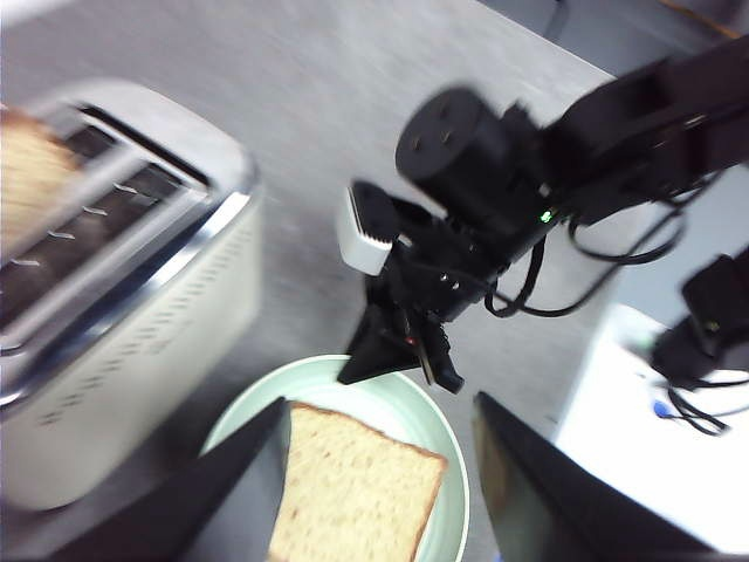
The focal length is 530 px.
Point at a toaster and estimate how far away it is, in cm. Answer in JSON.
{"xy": [125, 297], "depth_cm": 29.4}
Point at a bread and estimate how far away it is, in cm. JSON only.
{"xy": [359, 491], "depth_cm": 33.3}
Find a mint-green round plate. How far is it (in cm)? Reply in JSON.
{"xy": [389, 403], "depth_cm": 43.0}
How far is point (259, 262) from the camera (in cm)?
43.7
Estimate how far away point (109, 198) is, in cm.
33.6
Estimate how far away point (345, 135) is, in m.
0.682
